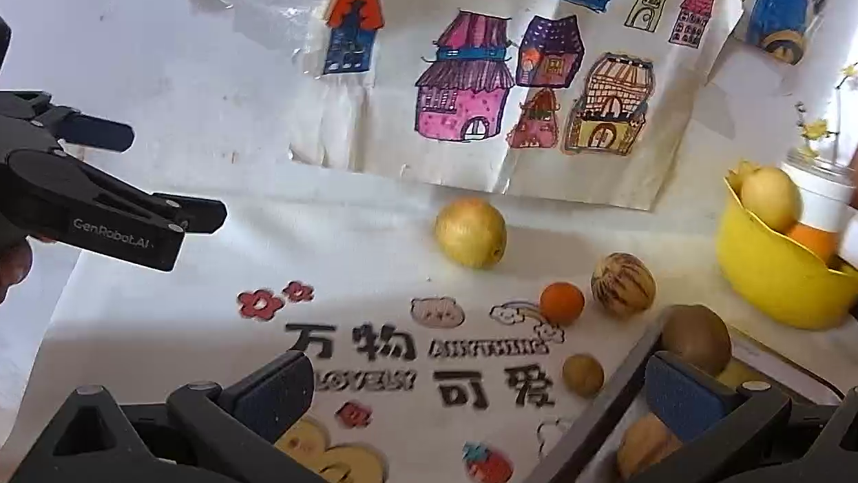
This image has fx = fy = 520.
If the yellow fruit seen at <471, 231> were nudged slightly to the left in the image, would the gap between it and the striped melon seen at <624, 284> in the photo shrink? No
If columns are counted from the image's left edge, is the striped melon seen at <624, 284>'s column number minus the yellow fruit seen at <471, 231>'s positive or negative? Positive
Which side of the frame, left or right, is free of the yellow bowl seen at <781, 278>? Left
Would pulling the yellow bowl seen at <781, 278> to the right bring it closer to the centre of the photo? No
